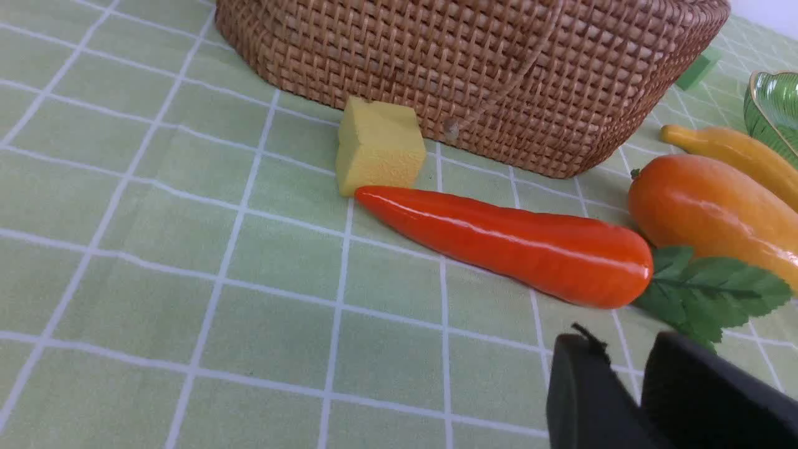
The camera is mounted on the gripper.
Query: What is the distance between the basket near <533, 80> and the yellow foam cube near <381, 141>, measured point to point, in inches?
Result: Estimated: 3.6 in.
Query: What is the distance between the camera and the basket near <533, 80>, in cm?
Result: I'd estimate 29.0 cm.
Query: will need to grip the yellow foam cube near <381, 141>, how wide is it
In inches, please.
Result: It measures about 1.7 in.
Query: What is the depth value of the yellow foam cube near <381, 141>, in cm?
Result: About 25.6 cm.
